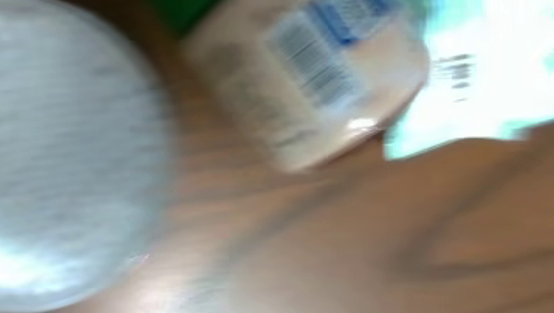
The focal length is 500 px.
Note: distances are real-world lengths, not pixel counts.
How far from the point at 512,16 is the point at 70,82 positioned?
16.3 cm

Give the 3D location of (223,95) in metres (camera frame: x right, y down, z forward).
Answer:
(-0.017, -0.019, 0.155)

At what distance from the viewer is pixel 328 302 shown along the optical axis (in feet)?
0.738

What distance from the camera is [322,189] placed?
21.9cm

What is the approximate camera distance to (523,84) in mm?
207

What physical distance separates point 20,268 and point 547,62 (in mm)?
200

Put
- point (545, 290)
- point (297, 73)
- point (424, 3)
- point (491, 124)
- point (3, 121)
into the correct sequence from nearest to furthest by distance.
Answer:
point (3, 121) < point (297, 73) < point (424, 3) < point (491, 124) < point (545, 290)

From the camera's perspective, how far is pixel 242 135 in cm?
21.1

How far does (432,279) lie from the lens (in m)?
0.232

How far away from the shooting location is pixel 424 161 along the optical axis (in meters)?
0.226

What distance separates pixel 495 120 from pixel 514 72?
2.0 centimetres

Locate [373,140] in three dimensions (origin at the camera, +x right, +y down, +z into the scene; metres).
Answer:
(0.041, -0.007, 0.221)

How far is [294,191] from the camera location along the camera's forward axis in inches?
8.54

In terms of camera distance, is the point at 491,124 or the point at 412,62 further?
the point at 491,124

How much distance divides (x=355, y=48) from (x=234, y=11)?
1.40 inches

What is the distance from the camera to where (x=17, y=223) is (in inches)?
4.48

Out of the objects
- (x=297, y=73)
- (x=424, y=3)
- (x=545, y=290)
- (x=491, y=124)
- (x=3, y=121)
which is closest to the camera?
(x=3, y=121)

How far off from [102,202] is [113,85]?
0.093 feet

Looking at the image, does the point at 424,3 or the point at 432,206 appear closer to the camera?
the point at 424,3

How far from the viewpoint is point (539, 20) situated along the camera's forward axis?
20.0 cm

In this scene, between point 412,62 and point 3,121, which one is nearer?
point 3,121

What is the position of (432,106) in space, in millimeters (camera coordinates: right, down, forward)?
(60, -19, 202)
